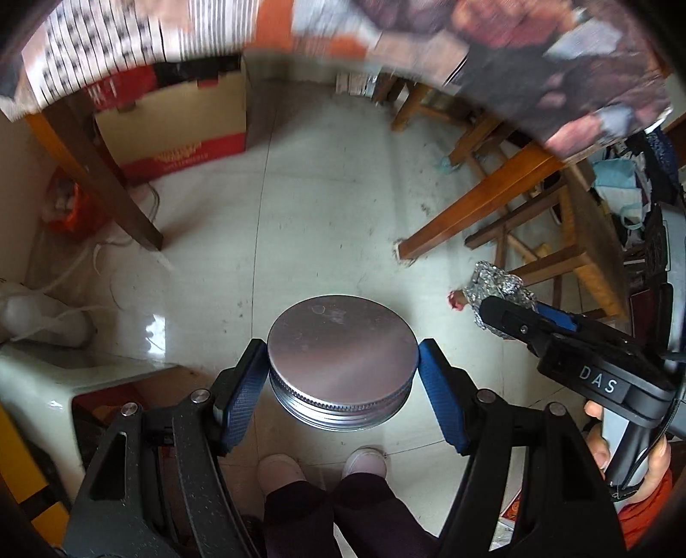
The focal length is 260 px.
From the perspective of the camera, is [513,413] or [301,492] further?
[301,492]

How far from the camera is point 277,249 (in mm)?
641

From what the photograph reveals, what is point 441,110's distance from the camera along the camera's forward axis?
2.917 ft

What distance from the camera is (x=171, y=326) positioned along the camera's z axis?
1.708ft

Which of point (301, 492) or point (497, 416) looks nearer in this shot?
point (497, 416)

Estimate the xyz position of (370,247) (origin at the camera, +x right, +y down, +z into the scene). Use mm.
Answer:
(74, -79, 712)

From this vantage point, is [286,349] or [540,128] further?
[540,128]

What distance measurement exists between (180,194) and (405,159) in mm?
733

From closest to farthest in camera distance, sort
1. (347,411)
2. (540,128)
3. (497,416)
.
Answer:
(497,416) → (347,411) → (540,128)

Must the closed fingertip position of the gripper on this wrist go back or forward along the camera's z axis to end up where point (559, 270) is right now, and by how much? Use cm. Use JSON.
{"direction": "forward", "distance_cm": 26.1}

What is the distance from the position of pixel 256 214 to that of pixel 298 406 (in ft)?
2.061

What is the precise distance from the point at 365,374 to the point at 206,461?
0.226 ft

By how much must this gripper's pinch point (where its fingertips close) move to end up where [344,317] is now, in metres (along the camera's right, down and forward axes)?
(0.001, -0.016, -0.008)

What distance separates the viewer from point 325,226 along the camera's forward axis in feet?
2.271

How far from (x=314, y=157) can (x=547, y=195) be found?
66.2cm

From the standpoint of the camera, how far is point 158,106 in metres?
0.373

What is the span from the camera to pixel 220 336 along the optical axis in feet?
1.807

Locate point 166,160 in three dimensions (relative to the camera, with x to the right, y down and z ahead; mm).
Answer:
(-482, -316, 548)

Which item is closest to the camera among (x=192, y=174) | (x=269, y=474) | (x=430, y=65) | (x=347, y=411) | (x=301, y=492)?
(x=347, y=411)

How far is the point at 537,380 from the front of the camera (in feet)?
2.587

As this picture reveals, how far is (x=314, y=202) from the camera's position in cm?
70.2

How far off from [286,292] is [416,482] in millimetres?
660

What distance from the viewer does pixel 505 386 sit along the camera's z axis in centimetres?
73.2

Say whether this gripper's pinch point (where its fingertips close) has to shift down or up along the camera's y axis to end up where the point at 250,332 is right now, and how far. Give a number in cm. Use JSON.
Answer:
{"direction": "down", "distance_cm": 9.4}

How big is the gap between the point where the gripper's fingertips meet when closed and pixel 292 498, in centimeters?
49.0

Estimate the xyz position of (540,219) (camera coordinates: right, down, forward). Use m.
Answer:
(0.992, -0.286, 1.034)

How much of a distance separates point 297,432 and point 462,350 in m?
0.519
